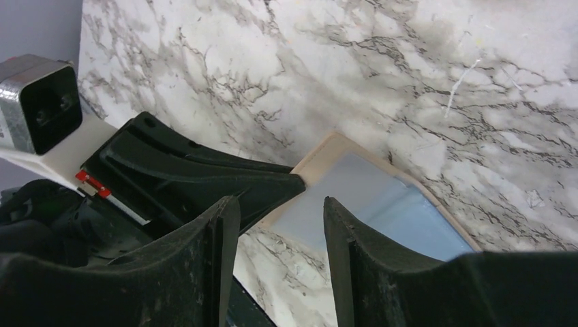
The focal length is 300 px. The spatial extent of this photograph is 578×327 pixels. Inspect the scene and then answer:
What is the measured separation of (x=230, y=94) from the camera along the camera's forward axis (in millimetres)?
311

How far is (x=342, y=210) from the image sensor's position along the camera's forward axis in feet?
0.39

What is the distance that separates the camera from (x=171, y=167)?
0.597 feet

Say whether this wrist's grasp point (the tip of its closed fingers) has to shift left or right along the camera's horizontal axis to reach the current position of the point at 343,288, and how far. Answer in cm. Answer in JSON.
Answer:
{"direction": "right", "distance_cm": 2.1}

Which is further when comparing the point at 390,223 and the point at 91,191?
the point at 390,223

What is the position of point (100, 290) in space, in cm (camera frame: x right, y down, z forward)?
(-2.9, 1.9, 4.5)

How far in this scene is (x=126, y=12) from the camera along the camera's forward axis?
39.6 centimetres

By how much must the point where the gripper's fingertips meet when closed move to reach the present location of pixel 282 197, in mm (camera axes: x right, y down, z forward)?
(0, 4, 54)

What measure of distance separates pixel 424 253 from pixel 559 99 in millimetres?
130

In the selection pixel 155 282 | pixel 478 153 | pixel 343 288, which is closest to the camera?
pixel 155 282

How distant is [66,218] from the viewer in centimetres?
22.2

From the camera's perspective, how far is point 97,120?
0.19 m

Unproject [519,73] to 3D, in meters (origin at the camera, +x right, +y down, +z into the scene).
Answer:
(0.134, -0.054, 0.172)

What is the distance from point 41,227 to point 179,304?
0.629 ft

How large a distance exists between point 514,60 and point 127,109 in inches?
18.33

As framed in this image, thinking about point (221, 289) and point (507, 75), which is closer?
point (221, 289)

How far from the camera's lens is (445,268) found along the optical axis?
0.04 m

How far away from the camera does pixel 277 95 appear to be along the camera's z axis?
27.6 centimetres

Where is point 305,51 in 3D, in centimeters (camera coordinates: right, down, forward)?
(1.2, -9.7, 25.1)

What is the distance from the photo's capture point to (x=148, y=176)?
0.601 feet

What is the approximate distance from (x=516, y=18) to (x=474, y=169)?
0.09m

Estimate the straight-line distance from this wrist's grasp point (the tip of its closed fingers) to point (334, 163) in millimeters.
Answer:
59

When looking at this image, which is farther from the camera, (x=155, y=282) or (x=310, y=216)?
(x=310, y=216)

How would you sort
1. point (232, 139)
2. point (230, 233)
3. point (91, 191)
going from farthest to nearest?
point (232, 139)
point (91, 191)
point (230, 233)

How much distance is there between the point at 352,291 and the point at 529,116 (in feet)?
0.56

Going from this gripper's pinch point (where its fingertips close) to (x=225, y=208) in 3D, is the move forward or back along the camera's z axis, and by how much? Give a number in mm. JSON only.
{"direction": "back", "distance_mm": 27}

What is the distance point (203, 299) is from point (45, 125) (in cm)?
13.9
